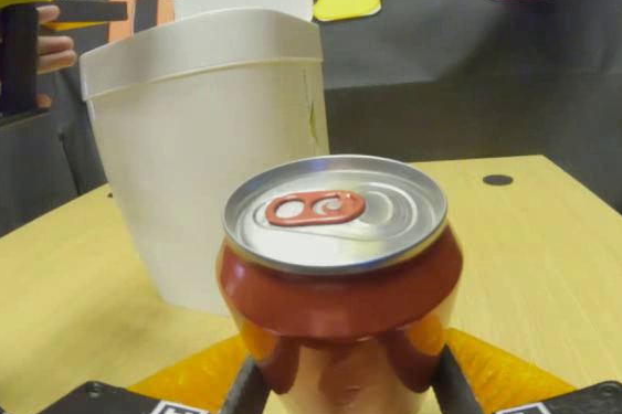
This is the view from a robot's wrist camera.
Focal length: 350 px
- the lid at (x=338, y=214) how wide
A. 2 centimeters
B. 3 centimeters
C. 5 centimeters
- C
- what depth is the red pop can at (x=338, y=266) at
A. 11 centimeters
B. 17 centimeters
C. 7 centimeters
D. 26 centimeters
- C
